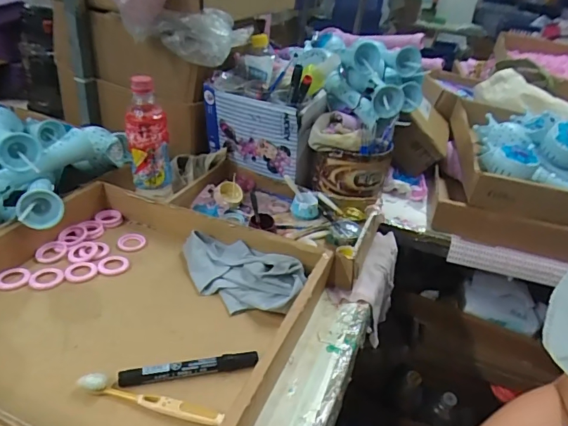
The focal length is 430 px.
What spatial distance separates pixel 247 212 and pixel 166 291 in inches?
8.86

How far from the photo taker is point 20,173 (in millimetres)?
567

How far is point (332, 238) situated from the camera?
2.194 feet

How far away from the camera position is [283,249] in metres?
0.571

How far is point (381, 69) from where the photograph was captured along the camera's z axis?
0.788 metres

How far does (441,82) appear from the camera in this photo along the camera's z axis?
1248 millimetres

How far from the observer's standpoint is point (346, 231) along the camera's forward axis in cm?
67.5

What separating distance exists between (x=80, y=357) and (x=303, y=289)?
23.7cm

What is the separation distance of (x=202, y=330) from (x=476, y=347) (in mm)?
632

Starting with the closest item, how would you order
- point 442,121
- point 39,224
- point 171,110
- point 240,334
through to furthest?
1. point 240,334
2. point 39,224
3. point 171,110
4. point 442,121

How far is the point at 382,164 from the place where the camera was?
28.16 inches

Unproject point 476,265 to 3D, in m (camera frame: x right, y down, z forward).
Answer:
(0.314, 0.086, 0.708)

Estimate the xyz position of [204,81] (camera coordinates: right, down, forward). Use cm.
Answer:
(-13.2, -21.8, 71.9)

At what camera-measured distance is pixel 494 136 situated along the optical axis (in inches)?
31.86

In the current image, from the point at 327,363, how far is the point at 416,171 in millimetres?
527

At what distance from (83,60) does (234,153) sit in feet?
1.020

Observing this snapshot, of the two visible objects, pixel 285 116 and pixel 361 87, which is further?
pixel 361 87

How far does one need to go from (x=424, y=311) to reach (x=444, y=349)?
84 millimetres

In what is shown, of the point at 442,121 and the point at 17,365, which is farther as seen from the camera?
the point at 442,121

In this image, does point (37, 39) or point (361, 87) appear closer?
point (361, 87)

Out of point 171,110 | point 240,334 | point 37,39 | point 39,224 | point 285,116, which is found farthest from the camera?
point 37,39

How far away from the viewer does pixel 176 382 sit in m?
0.420

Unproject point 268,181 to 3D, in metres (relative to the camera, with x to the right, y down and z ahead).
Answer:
(-0.027, -0.056, 0.770)
